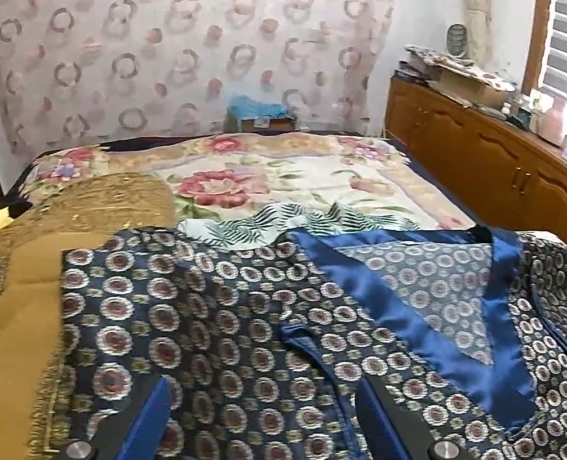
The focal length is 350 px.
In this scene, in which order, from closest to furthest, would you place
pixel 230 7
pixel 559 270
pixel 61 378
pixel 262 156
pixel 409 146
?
1. pixel 61 378
2. pixel 559 270
3. pixel 262 156
4. pixel 230 7
5. pixel 409 146

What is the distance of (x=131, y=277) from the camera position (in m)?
0.167

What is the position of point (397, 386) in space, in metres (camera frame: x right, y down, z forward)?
(0.074, 0.096, 0.195)

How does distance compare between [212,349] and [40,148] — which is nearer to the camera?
[212,349]

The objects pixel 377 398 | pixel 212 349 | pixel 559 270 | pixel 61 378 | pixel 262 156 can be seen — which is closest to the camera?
pixel 377 398

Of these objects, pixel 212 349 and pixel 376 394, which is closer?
pixel 376 394

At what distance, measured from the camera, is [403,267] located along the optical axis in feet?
0.929

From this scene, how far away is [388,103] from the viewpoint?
2.101 metres

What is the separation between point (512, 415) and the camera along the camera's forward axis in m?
0.171

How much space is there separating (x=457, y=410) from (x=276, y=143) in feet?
3.858

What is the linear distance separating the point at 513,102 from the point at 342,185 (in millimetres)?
1238

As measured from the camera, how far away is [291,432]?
0.160m

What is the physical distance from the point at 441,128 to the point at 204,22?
4.402 ft

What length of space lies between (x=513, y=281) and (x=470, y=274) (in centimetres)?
5.6

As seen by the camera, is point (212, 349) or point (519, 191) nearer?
point (212, 349)

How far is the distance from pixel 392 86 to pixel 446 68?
0.508 m

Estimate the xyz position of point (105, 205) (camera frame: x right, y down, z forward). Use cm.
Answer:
(-13.8, -2.4, 24.8)

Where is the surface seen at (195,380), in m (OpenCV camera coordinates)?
(-0.040, 0.067, 0.142)

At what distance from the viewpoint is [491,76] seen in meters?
1.489

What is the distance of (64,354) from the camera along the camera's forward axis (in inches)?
4.58

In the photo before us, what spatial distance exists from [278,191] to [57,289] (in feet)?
2.726

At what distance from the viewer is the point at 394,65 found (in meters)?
1.966

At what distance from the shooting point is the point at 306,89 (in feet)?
6.206
